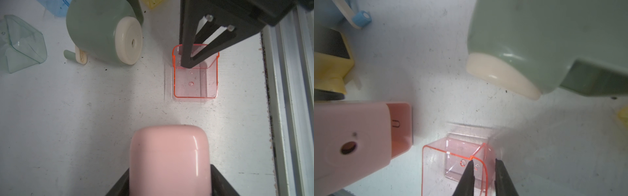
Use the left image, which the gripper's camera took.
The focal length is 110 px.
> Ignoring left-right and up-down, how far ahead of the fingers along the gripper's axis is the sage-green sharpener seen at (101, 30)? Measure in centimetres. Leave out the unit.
7.6
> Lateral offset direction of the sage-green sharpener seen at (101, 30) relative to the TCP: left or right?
left
